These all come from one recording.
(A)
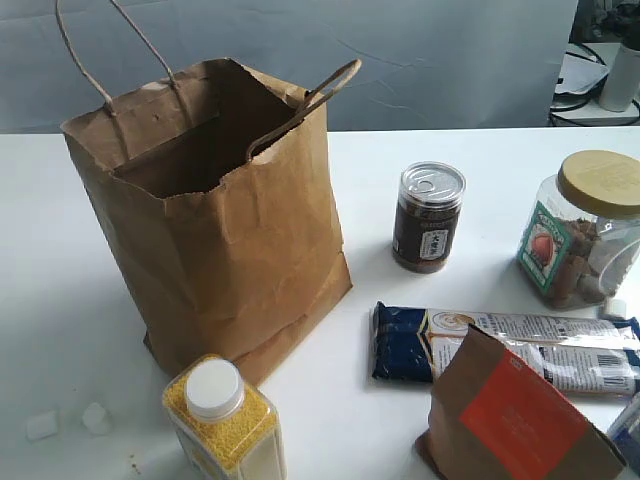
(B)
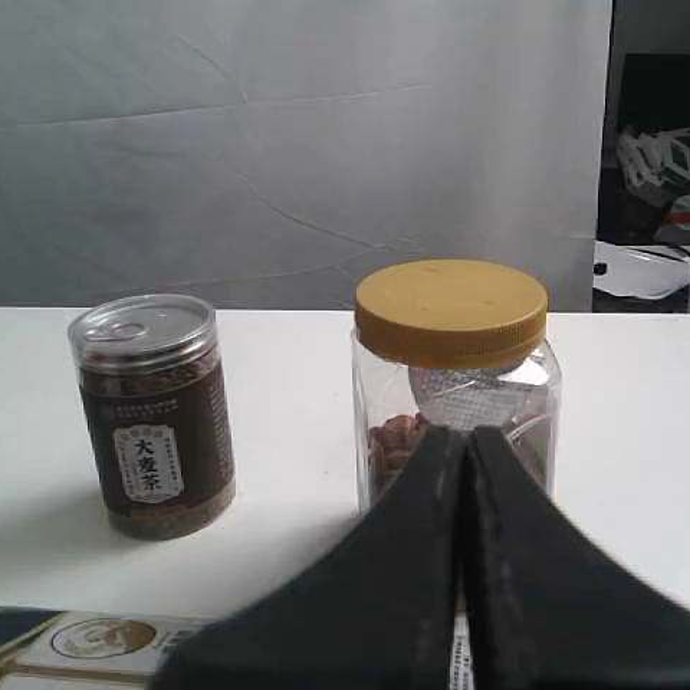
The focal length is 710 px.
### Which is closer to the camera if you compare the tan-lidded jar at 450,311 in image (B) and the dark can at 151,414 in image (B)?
the tan-lidded jar

